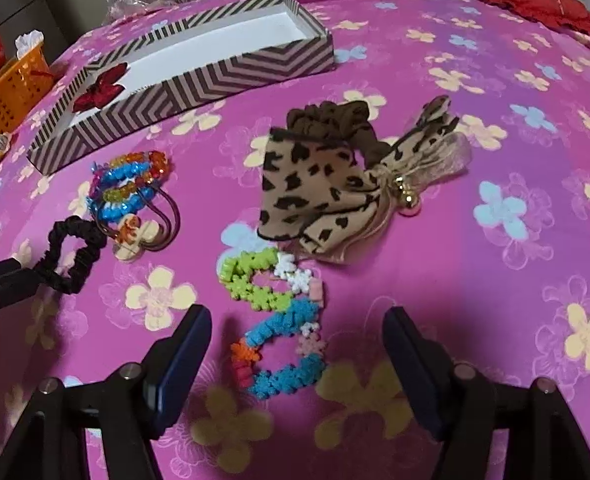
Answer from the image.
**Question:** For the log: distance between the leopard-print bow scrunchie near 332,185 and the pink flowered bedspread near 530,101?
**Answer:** ~9.2 inches

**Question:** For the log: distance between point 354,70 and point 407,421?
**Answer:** ~10.4 inches

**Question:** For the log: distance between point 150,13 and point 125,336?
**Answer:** ~35.1 inches

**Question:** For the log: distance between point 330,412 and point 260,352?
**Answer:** ~1.6 inches

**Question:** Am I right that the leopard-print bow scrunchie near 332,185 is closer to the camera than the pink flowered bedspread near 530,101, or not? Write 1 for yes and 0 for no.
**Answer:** 1

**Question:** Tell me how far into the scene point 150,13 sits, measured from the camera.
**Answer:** ~23.9 inches

